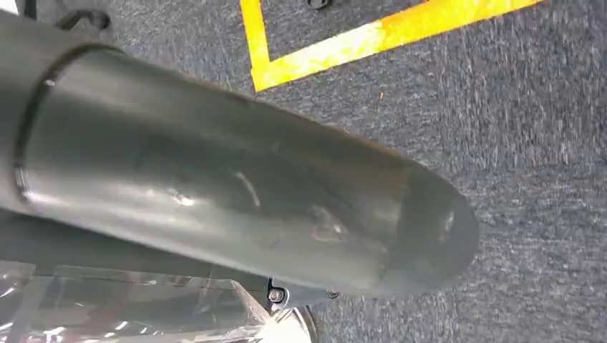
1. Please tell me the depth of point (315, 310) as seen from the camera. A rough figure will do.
Around 77 cm
